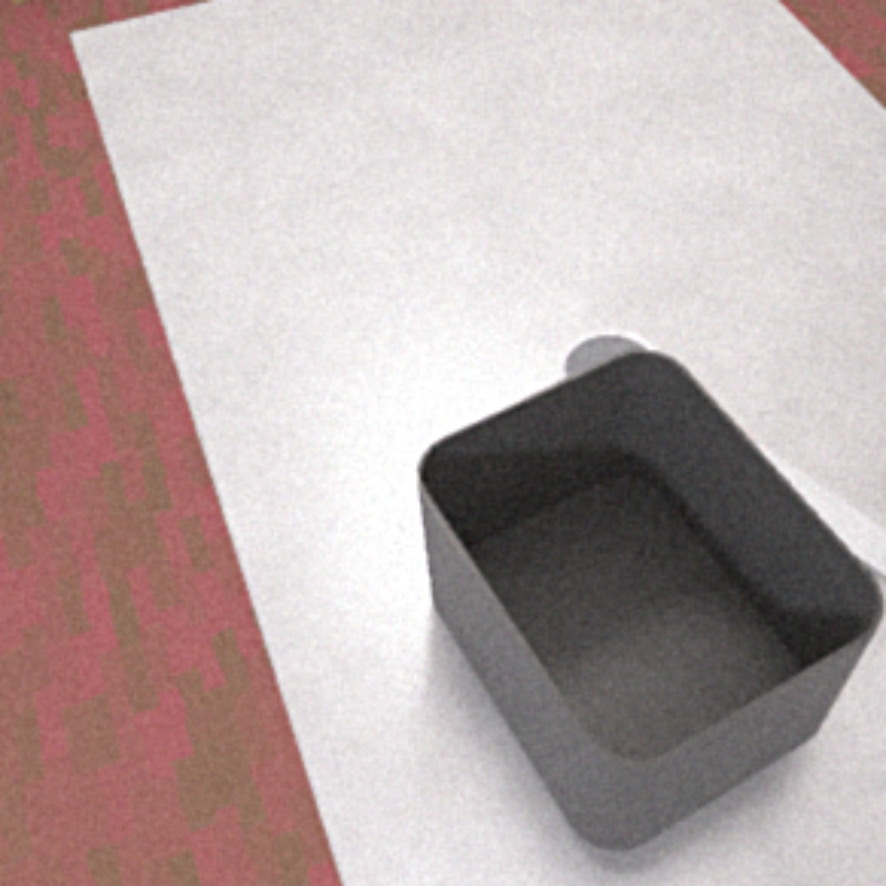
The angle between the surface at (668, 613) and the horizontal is 0°.
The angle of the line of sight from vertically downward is 37°.
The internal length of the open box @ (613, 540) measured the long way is 0.188 m.
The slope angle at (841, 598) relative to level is 90°.
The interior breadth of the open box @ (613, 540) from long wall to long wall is 0.149 m.
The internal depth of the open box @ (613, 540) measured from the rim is 0.111 m.
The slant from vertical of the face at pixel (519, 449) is 0°.
